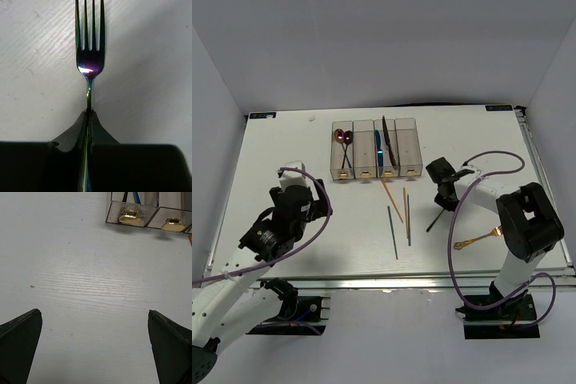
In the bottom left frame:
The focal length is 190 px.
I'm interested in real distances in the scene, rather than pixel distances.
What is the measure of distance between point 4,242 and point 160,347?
318 millimetres

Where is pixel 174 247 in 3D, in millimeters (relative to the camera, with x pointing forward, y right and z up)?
(372, 153, 80)

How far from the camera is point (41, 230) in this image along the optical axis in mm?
348

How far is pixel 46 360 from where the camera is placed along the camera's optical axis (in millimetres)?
308

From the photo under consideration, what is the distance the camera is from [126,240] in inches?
14.28

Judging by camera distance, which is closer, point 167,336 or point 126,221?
point 167,336

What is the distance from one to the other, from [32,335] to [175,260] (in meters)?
0.319

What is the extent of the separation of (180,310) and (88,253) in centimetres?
20.0

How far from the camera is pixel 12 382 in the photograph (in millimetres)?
102

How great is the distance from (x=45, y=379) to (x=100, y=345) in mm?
102

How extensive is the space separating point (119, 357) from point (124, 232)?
227mm

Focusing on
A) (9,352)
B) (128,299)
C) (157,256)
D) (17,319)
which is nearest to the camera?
(9,352)

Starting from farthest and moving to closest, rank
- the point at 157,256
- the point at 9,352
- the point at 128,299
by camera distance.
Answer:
the point at 157,256, the point at 128,299, the point at 9,352

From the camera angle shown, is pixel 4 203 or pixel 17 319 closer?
pixel 17 319

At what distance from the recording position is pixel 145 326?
33.6 centimetres

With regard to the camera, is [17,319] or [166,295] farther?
[166,295]

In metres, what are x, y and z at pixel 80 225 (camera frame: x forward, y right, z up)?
(0.358, -0.029, 0.117)

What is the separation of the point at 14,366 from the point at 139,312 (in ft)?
0.866

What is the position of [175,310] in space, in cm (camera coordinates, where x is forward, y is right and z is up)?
(34.7, 14.7, -4.2)

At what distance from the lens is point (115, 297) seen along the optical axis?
0.340 meters

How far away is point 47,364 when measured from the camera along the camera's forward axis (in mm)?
306

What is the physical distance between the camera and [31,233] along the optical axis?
13.57 inches

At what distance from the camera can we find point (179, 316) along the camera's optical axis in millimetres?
346
